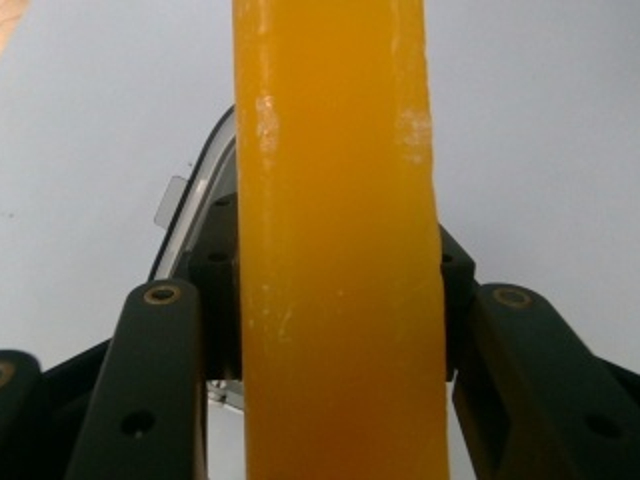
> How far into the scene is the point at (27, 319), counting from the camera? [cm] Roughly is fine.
approx. 21cm
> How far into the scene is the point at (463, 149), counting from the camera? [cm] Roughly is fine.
approx. 23cm
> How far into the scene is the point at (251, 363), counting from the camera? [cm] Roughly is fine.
approx. 7cm
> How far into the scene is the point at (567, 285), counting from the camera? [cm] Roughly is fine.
approx. 22cm
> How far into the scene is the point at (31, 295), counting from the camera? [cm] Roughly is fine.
approx. 21cm
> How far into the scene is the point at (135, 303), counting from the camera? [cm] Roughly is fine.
approx. 7cm
